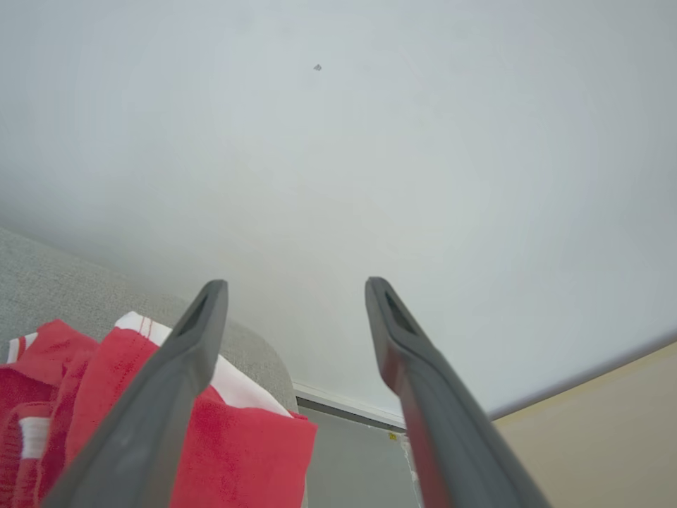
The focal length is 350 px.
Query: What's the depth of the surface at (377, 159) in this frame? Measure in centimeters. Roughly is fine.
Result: 39 cm, roughly.
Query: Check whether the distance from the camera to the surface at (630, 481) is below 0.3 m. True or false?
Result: false
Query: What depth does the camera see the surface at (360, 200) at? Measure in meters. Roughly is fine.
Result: Looks like 0.41 m.
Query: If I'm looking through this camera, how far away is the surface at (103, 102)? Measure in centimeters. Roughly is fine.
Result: It's about 30 cm away.
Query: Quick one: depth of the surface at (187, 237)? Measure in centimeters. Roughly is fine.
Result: It's about 41 cm away.
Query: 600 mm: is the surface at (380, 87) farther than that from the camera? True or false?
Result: false
